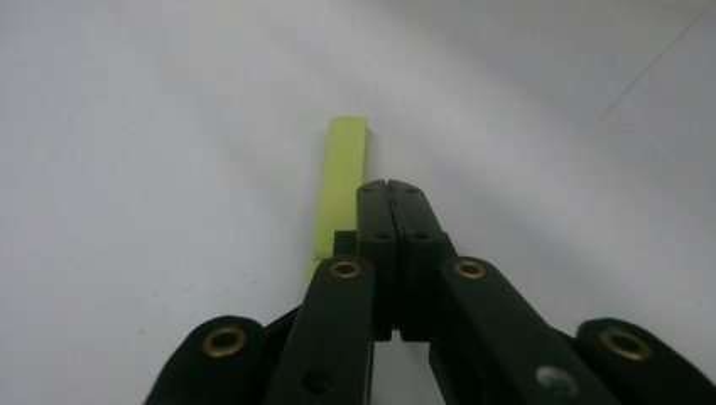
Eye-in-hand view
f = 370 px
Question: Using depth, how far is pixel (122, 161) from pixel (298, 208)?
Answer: It's about 69 mm.

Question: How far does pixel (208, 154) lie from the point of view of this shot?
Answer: It's roughly 136 mm from the lens.

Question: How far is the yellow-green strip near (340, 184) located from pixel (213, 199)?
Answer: Roughly 49 mm in a straight line.

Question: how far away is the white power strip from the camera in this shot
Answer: I can't find the white power strip in this picture.

